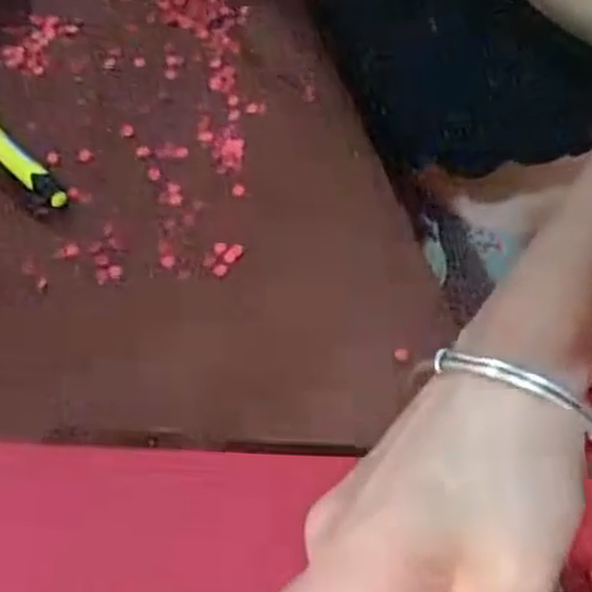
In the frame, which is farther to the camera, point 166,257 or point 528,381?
point 166,257

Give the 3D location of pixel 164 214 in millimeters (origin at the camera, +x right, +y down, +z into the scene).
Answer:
(-57, -35, 347)

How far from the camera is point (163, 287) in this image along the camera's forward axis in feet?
1.091

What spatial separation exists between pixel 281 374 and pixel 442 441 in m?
0.110

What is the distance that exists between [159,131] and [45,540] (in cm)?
18.3

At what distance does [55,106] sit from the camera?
36.7 centimetres

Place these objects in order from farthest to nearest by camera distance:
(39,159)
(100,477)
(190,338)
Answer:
1. (39,159)
2. (190,338)
3. (100,477)

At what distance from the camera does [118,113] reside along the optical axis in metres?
0.367

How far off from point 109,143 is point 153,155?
0.021 m

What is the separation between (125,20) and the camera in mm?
391

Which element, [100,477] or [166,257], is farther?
[166,257]

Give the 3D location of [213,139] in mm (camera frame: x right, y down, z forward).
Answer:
(-38, -71, 362)

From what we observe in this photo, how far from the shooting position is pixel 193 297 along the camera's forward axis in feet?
1.086

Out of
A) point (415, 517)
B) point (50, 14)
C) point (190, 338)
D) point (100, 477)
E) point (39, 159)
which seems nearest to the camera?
point (415, 517)

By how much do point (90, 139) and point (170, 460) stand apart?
6.45 inches

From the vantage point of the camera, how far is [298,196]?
346mm

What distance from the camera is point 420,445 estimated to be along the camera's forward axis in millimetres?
214

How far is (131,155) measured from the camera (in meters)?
0.359

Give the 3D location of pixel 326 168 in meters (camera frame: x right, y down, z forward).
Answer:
(0.013, -0.056, 0.351)

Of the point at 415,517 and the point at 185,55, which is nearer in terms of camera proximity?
the point at 415,517

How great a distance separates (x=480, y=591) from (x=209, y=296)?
167 mm

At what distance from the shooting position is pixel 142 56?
0.380 m
